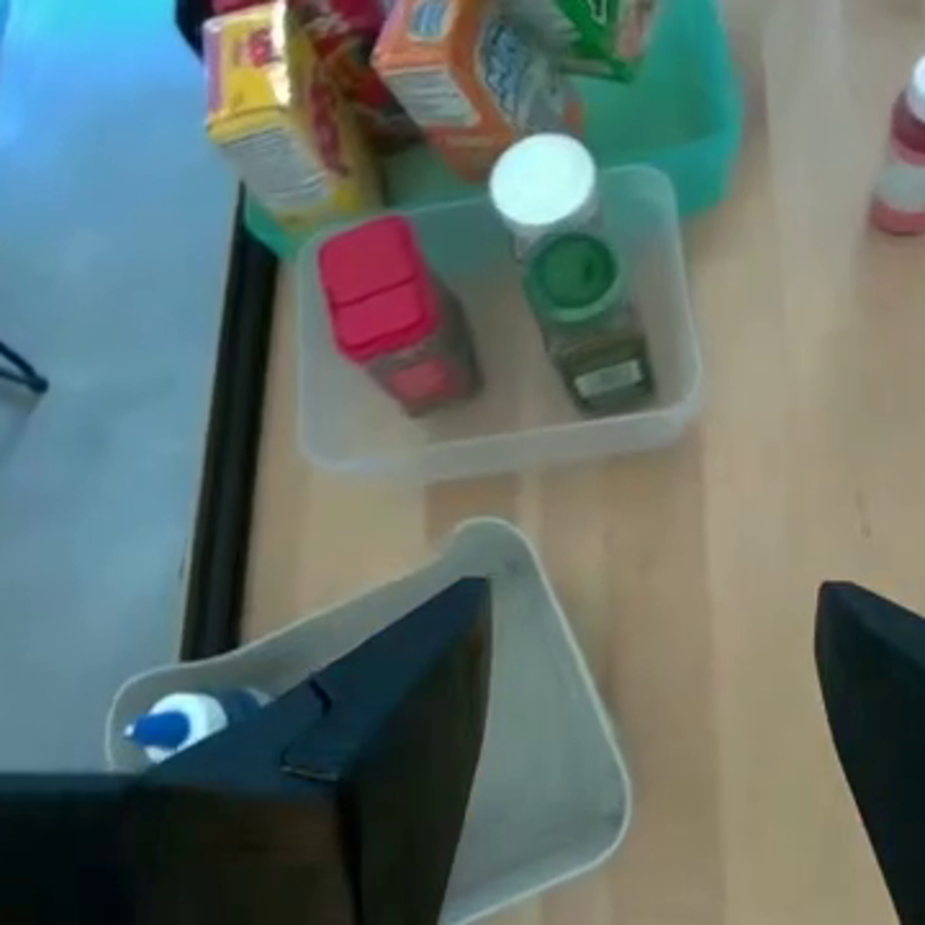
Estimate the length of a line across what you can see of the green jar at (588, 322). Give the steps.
Actual size ≈ 3.8 cm
Edges: (545, 338), (632, 307)
Apparent size = √((632 − 545)² + (338 − 307)²) = 92 px
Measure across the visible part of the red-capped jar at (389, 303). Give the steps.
Actual size ≈ 9.6 cm
Edges: (361, 224), (428, 410)
Apparent size = √((428 − 361)² + (410 − 224)²) = 198 px
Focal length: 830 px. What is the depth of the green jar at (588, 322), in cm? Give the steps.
Depth = focal length × actual size ÷ apparent size = 830 × 3.8 ÷ 92 = 34.3 cm
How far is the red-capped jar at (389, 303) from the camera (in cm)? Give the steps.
Depth = focal length × actual size ÷ apparent size = 830 × 9.6 ÷ 198 = 40.2 cm
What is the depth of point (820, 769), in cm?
36.3
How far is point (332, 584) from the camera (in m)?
0.427
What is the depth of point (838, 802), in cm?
35.8
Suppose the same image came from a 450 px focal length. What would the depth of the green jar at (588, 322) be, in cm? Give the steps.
Depth = focal length × actual size ÷ apparent size = 450 × 3.8 ÷ 92 = 18.6 cm
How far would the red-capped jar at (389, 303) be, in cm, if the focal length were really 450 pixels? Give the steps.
Depth = focal length × actual size ÷ apparent size = 450 × 9.6 ÷ 198 = 21.8 cm
